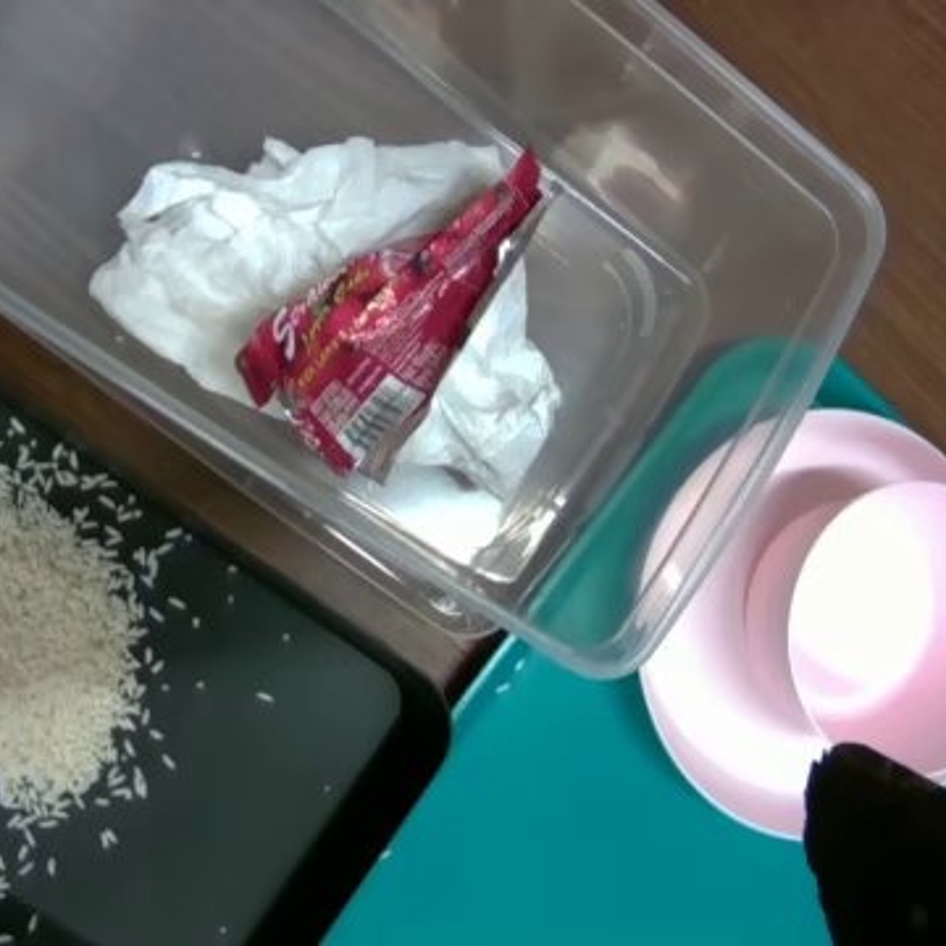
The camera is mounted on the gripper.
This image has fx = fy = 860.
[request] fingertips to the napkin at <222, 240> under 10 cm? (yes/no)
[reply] No
